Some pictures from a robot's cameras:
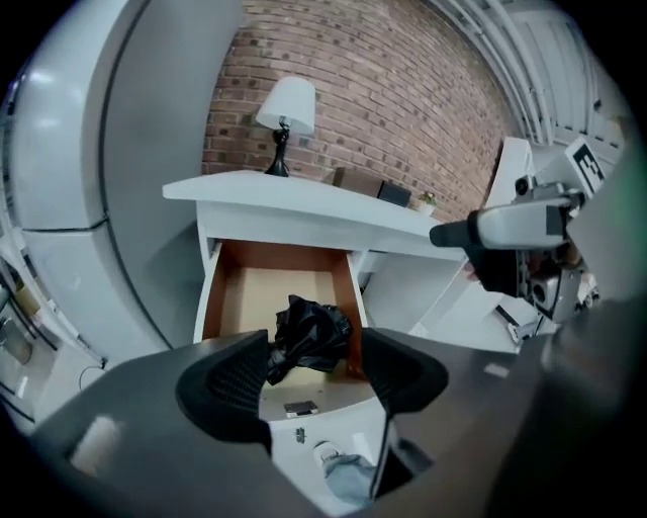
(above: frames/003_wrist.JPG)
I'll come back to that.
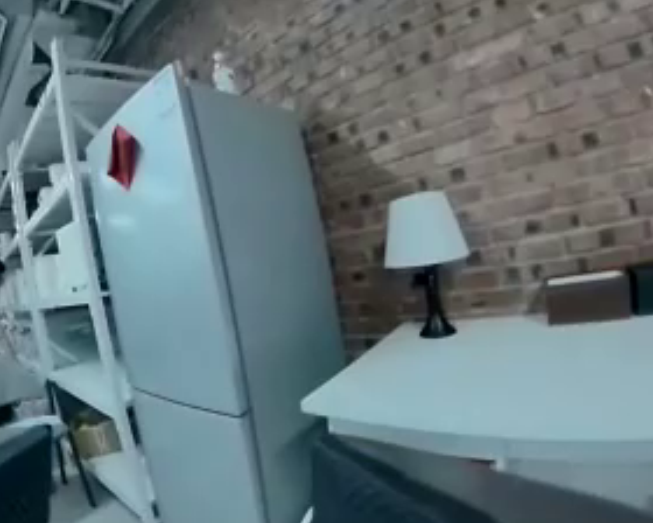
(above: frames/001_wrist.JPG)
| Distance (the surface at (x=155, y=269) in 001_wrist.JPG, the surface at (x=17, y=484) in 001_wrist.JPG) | 861 mm |
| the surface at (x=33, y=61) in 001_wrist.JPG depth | 1251 mm |
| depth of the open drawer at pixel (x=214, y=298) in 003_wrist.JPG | 238 mm |
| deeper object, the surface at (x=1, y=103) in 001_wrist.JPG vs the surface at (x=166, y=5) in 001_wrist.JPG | the surface at (x=1, y=103) in 001_wrist.JPG |
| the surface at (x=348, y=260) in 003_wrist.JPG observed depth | 347 mm |
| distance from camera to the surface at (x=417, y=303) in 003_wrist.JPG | 682 mm |
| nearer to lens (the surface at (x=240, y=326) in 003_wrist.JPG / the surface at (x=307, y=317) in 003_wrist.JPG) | the surface at (x=307, y=317) in 003_wrist.JPG |
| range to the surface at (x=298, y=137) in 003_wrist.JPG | 585 mm |
